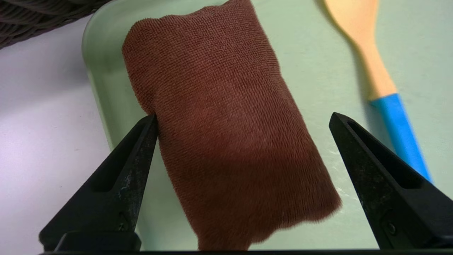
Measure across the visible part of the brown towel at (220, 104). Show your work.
Physical span: about 11.9 cm
Opposite edges: (183, 15), (273, 232)
Span in the image = sqrt((273 - 183)^2 + (232 - 15)^2) = 235 px
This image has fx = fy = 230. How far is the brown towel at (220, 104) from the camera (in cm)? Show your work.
Distance from the camera = focal length * physical span / span in the image = 230 * 11.9 / 235 = 11.6 cm
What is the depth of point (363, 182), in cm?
9.0
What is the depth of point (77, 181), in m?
0.170
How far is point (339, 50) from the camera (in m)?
0.168
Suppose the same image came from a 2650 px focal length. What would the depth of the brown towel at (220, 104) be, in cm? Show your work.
Distance from the camera = focal length * physical span / span in the image = 2650 * 11.9 / 235 = 134.2 cm
